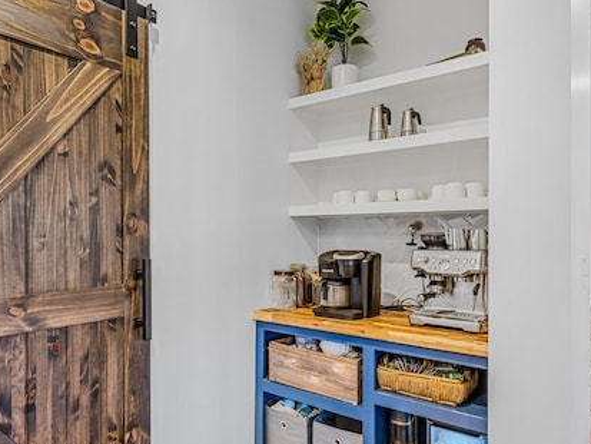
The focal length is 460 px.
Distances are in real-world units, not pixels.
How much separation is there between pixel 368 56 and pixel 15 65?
6.22 ft

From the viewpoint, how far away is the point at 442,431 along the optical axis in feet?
6.13

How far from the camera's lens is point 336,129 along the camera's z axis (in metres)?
2.72

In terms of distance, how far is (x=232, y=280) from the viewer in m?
2.20

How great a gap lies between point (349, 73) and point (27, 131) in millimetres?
1653

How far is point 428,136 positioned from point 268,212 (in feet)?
2.83

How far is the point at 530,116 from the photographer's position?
160cm

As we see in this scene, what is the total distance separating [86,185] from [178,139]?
508 mm

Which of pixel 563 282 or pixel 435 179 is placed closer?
pixel 563 282

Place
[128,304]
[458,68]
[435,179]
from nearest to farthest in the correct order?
[128,304] → [458,68] → [435,179]

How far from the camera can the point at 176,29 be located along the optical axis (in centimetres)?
194

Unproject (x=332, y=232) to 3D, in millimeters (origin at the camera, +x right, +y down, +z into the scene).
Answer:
(215, 65, 2751)

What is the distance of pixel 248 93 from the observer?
7.51 ft

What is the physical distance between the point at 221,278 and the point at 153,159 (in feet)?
2.10

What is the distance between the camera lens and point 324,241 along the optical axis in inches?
109

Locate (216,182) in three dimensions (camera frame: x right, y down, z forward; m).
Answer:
(-0.37, -0.18, 2.11)

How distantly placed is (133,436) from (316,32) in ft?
7.04

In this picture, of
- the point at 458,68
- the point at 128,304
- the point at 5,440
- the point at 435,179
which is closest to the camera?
the point at 5,440

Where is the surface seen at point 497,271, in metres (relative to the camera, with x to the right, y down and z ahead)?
(0.70, 0.17, 1.65)

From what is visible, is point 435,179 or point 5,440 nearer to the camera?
point 5,440

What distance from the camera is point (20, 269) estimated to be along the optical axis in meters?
1.36

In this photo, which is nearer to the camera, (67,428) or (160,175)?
(67,428)

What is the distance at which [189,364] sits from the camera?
1970 millimetres
